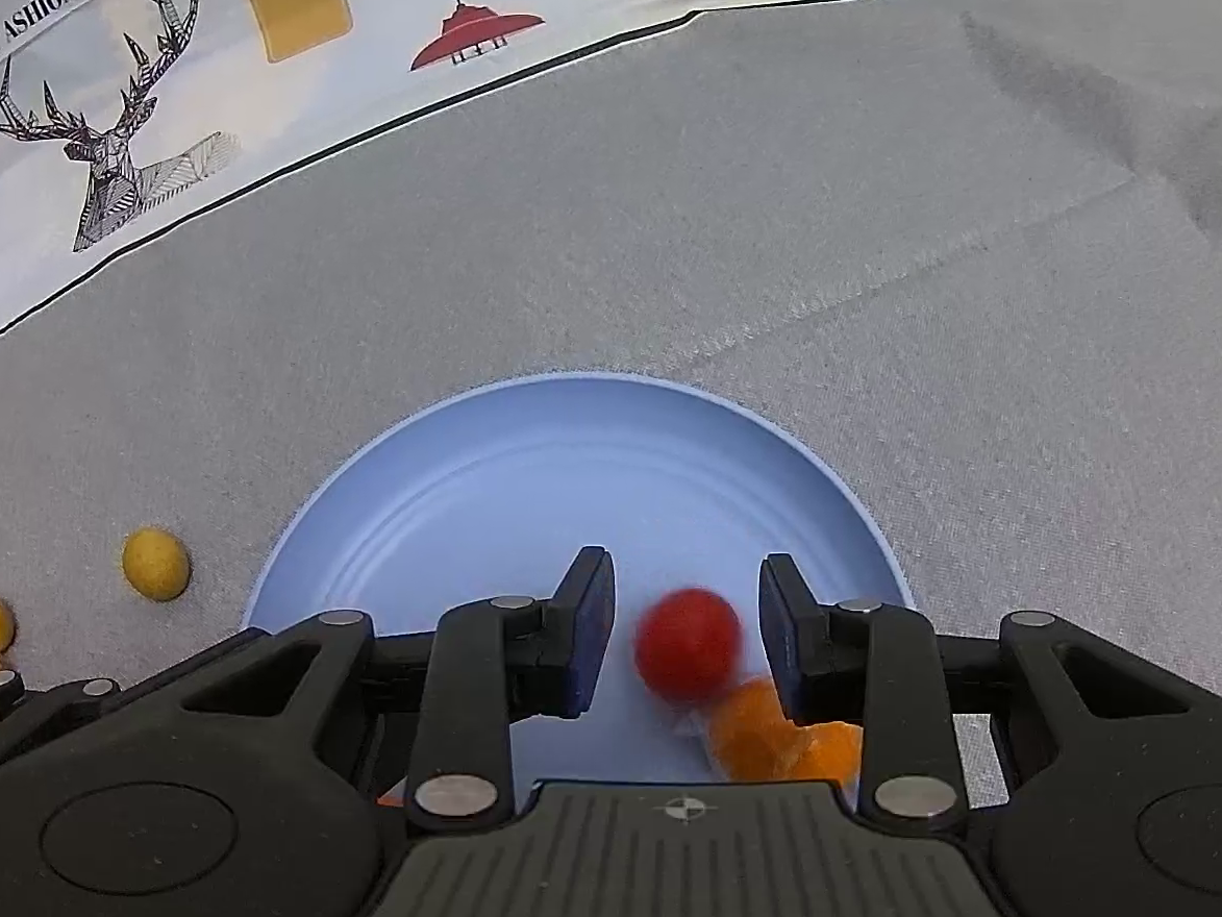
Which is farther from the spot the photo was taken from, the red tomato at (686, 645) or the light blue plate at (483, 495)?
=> the light blue plate
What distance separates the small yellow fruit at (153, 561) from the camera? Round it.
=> 23 centimetres
